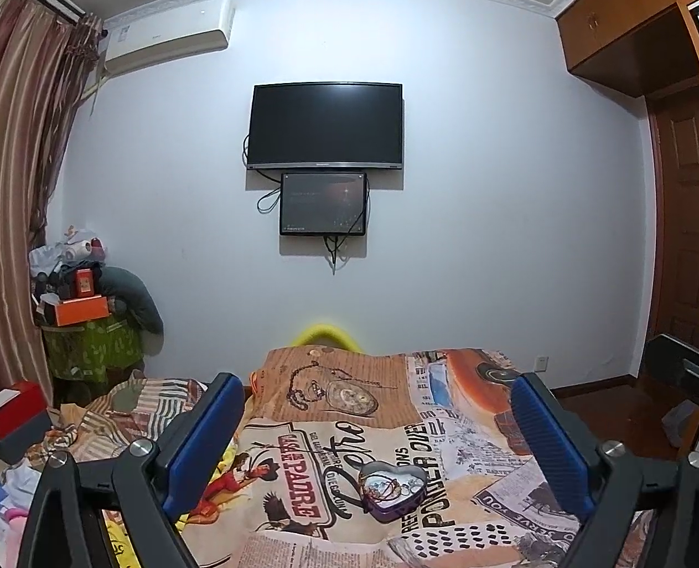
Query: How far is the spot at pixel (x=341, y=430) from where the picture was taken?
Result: Estimated at 63.3 cm.
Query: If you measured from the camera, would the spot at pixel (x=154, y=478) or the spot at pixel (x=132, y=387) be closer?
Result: The spot at pixel (x=154, y=478), it seems.
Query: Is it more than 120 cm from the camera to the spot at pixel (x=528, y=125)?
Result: yes
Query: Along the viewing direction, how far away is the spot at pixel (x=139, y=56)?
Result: It's roughly 136.5 cm from the lens.
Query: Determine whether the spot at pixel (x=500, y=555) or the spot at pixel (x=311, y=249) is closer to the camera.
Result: The spot at pixel (x=500, y=555), it seems.
